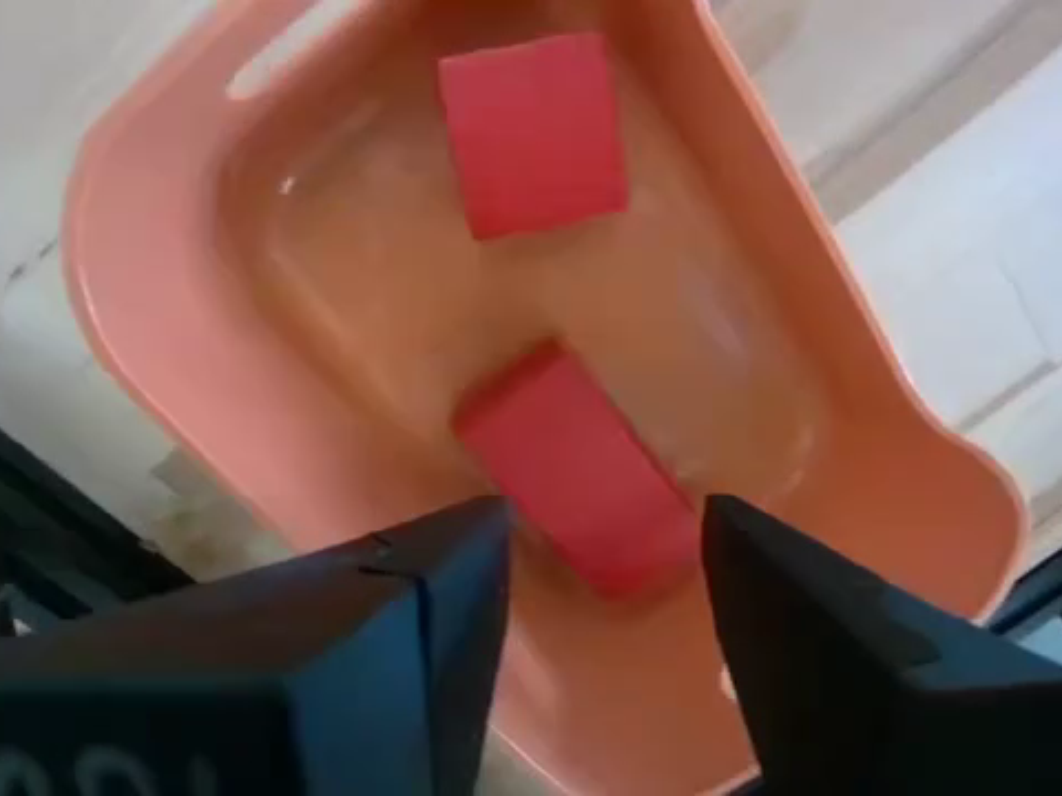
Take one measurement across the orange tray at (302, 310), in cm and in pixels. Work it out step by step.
True size ≈ 13.9 cm
Edge pixels: (68, 232), (867, 311)
Apparent size = √((867 - 68)² + (311 - 232)²) = 803 px
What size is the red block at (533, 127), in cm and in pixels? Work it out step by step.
True size ≈ 3.1 cm
Edge pixels: (518, 46), (553, 226)
Apparent size = √((553 - 518)² + (226 - 46)²) = 183 px
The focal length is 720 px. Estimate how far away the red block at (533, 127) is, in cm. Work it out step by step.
Distance = focal length × true size / apparent size = 720 × 3.1 / 183 = 12.2 cm
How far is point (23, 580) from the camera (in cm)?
15.9
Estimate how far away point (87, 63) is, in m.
0.141
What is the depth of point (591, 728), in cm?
16.3
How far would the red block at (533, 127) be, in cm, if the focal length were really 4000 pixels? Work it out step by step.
Distance = focal length × true size / apparent size = 4000 × 3.1 / 183 = 67.8 cm
